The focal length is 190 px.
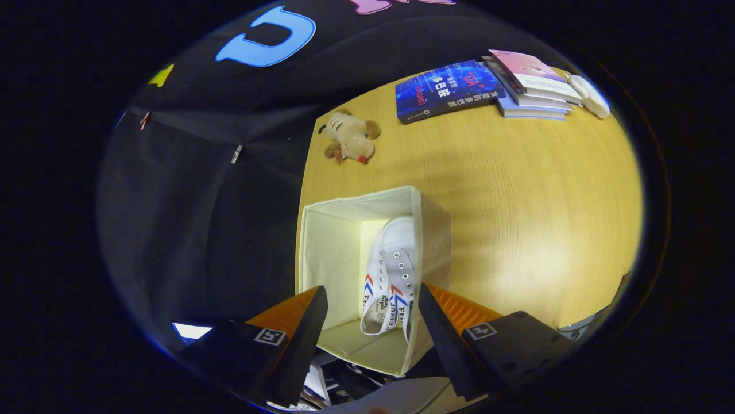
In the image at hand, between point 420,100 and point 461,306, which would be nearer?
point 461,306

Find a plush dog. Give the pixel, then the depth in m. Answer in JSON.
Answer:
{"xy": [350, 138], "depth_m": 0.442}

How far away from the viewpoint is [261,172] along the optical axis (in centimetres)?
87.2

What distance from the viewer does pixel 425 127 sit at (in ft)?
1.27

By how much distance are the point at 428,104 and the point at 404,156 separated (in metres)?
0.15

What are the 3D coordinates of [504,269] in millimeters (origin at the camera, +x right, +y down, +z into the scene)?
(219, 105, 246)

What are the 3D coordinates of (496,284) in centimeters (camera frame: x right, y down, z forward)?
(20.9, 13.6, 24.7)

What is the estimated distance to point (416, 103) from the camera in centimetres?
35.8

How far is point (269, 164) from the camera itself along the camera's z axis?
906mm

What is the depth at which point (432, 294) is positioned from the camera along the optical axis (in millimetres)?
128

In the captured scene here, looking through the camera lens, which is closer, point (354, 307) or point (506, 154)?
point (506, 154)

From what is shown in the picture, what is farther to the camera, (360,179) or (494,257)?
(360,179)

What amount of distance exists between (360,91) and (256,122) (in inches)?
21.73

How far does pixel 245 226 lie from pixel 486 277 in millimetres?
970

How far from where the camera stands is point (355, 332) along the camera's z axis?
29.1 cm

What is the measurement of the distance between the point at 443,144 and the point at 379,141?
17.4 cm

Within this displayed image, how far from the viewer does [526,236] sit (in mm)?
233

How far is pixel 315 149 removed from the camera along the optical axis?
641 millimetres

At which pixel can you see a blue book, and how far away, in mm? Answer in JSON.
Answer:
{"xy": [448, 90], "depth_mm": 302}
